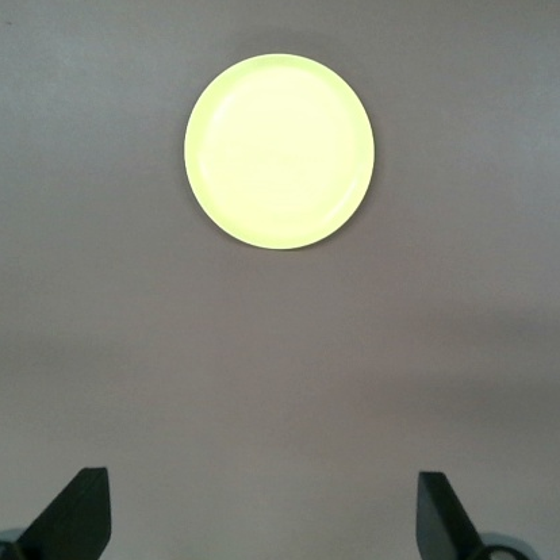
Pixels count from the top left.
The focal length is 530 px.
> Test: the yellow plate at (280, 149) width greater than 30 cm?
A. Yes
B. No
B
